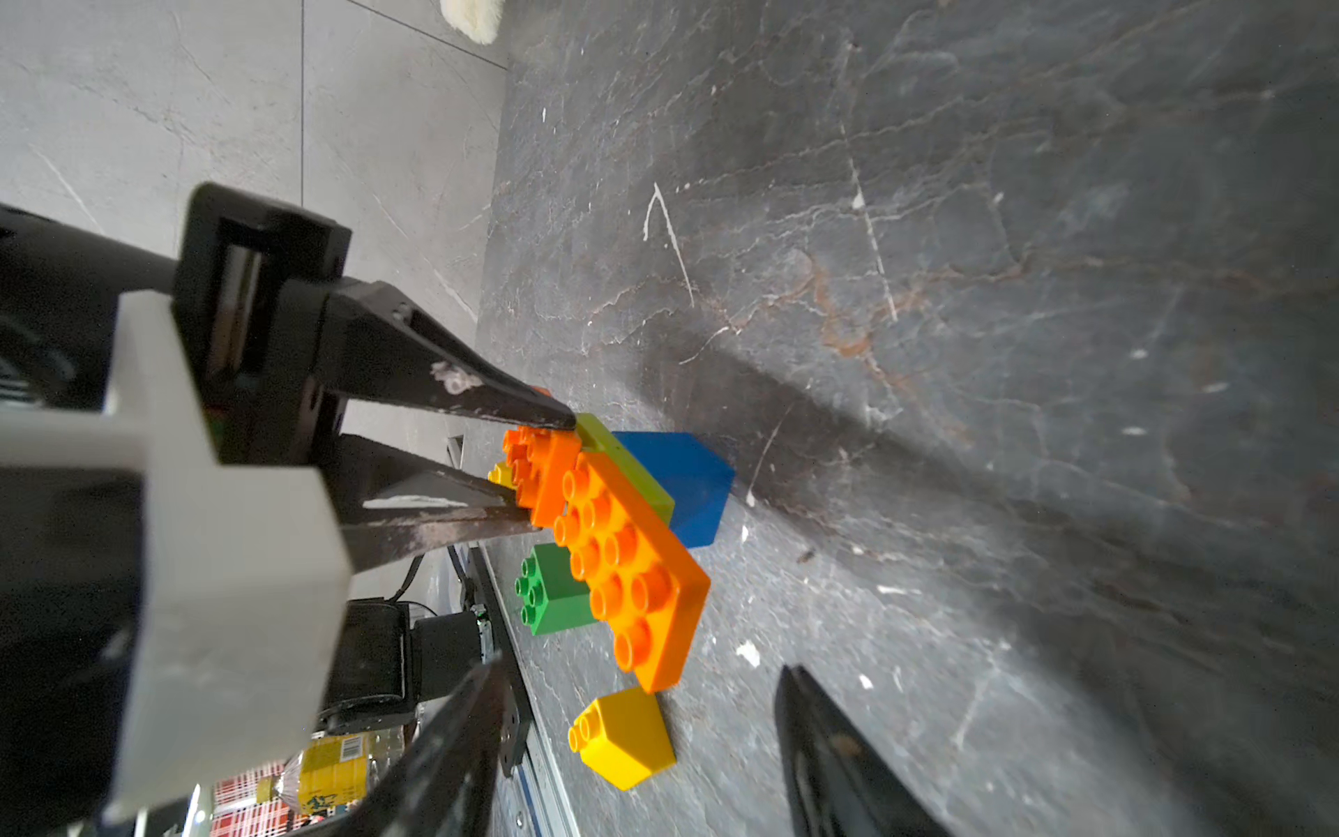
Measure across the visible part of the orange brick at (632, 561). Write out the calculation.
Actual size: about 6.9 cm
Opposite edges: (579, 455), (684, 663)
Size in pixels = sqrt((684 - 579)^2 + (663 - 455)^2) = 233 px
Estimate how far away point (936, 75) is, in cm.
12.1
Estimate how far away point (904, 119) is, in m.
0.13
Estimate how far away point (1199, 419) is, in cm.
8.2
